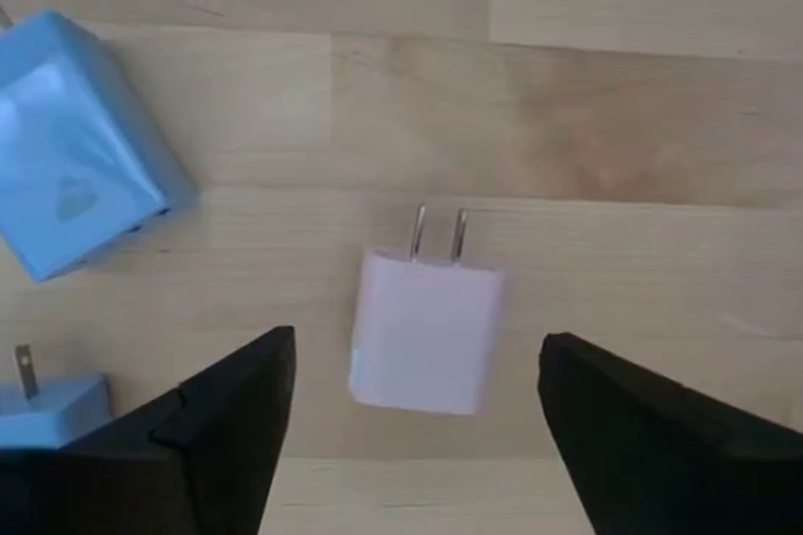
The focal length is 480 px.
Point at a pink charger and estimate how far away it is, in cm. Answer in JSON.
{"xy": [427, 330], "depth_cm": 13.9}
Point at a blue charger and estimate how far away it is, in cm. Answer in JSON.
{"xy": [43, 141], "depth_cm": 12.3}
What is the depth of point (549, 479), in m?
0.177
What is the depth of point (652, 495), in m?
0.069
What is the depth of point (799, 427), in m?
0.179
